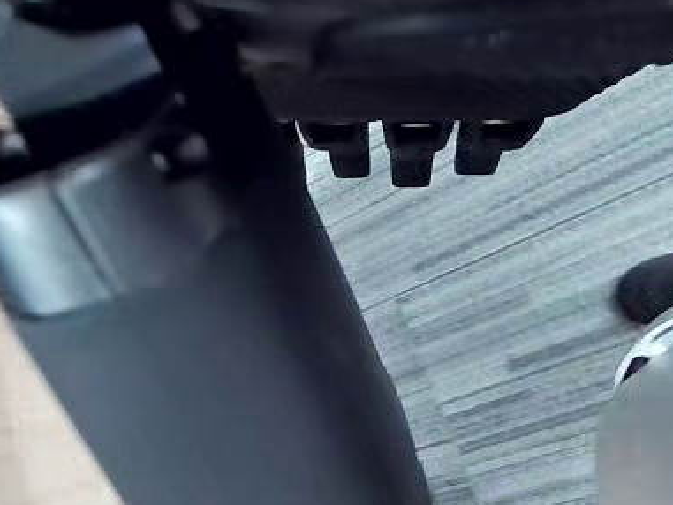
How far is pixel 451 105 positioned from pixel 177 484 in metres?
0.057

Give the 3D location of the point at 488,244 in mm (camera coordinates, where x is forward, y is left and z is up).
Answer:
(583, -169, 10)

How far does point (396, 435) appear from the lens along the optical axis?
70 millimetres

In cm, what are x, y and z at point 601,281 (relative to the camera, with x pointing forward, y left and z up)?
(53.0, -27.1, -2.9)

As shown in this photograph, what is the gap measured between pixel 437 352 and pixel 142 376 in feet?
1.898

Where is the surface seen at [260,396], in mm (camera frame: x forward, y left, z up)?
(57, 8, -15)

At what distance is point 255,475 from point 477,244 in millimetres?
554

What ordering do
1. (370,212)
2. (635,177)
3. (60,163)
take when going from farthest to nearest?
(370,212), (635,177), (60,163)

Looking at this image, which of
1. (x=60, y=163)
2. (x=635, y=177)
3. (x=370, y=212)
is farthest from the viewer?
(x=370, y=212)

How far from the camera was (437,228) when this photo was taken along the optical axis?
0.610m

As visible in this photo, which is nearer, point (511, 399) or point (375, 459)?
point (375, 459)

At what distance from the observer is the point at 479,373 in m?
0.585

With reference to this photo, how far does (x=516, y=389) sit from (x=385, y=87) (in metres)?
0.564

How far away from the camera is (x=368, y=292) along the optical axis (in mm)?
648

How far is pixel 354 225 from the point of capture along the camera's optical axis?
0.657 meters

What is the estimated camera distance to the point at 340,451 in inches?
2.48

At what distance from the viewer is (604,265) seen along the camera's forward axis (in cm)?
52.8

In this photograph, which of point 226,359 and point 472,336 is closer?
point 226,359

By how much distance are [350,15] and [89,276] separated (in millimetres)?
34

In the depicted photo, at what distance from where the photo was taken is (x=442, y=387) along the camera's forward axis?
1.984 feet

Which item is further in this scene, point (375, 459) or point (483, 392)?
point (483, 392)

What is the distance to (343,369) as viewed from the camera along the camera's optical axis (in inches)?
2.43
